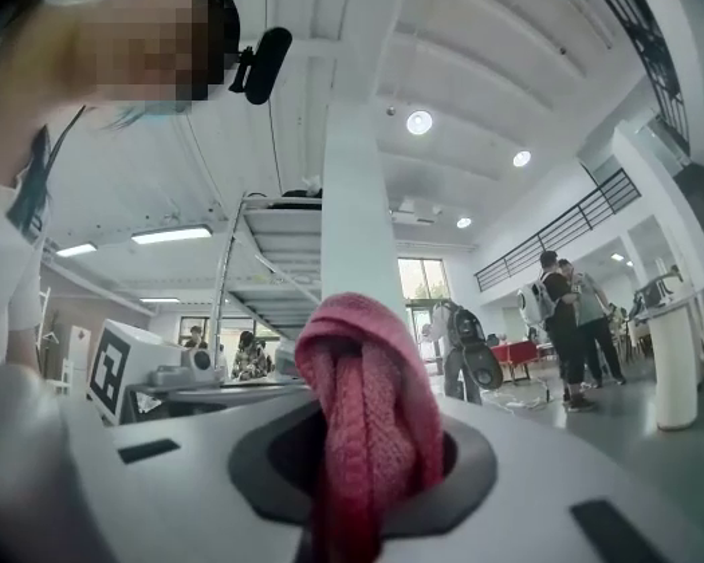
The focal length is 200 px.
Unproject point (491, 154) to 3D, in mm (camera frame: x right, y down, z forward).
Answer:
(3918, -3751, 4526)

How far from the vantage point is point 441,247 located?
7.149 meters

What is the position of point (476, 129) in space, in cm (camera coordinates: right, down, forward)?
(308.2, -399.3, 394.5)

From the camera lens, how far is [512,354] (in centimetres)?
260.1

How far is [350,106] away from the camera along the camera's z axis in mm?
1071

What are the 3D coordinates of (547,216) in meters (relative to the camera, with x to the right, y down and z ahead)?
(5.345, -1.893, 4.001)

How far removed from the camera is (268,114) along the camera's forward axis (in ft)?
4.299

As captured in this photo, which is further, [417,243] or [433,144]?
[417,243]

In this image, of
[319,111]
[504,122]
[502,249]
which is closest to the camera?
[319,111]

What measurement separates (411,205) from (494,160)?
116.35 inches

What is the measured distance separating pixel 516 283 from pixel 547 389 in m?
4.196

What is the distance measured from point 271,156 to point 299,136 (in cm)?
34.0

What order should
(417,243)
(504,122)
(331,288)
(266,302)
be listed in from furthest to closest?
(417,243) → (504,122) → (266,302) → (331,288)

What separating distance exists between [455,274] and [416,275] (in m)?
1.460

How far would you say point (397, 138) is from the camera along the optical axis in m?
4.410

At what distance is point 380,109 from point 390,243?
4.799 metres

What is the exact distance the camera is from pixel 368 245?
2.264 ft

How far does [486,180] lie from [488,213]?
1.386 metres

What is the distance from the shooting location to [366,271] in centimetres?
65.5

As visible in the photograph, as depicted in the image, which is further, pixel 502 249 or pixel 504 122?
pixel 502 249

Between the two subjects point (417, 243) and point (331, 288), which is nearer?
point (331, 288)

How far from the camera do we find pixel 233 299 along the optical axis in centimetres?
97.0

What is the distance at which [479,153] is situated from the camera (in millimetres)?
4557
